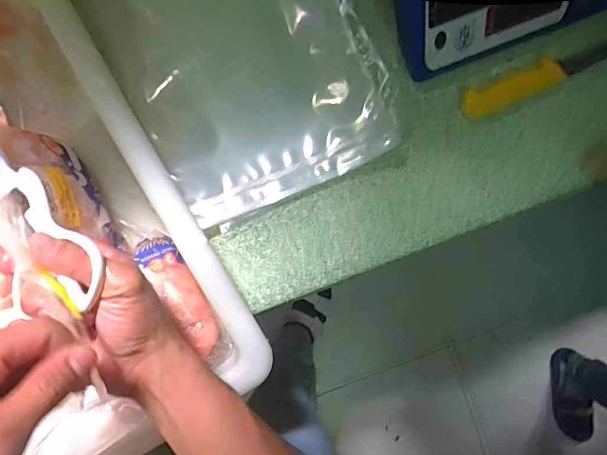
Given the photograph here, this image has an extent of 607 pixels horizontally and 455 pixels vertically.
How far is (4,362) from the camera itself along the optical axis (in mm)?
225

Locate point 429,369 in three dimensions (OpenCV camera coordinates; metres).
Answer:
(0.385, 0.436, 1.340)

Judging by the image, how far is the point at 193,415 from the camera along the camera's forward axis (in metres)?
0.319

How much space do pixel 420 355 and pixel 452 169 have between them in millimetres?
961

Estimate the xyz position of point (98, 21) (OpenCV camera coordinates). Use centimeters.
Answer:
(-22.8, -22.9, 48.5)

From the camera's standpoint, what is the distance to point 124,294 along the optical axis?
11.76 inches

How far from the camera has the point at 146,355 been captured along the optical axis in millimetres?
316

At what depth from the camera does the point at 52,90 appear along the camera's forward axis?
1.486ft

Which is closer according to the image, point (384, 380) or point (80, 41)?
point (80, 41)

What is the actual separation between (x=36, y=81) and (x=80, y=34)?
0.080 meters

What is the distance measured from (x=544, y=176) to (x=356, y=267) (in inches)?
9.90

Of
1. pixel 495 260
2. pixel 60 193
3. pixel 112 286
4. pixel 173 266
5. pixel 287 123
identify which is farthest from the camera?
pixel 495 260

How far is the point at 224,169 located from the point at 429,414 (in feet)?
3.846

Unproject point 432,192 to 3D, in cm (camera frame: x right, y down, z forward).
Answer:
(15.0, -4.1, 50.9)

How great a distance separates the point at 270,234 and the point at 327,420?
99.7cm

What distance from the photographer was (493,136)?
51.5cm

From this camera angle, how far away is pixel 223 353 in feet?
1.432

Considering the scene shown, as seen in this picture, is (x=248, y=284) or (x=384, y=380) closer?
(x=248, y=284)

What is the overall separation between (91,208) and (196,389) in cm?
20.7

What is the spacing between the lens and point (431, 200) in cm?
50.9

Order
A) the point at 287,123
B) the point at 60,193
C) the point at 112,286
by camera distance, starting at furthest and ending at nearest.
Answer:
the point at 287,123, the point at 60,193, the point at 112,286

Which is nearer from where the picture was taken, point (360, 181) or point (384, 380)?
point (360, 181)

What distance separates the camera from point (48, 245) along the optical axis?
0.285 m
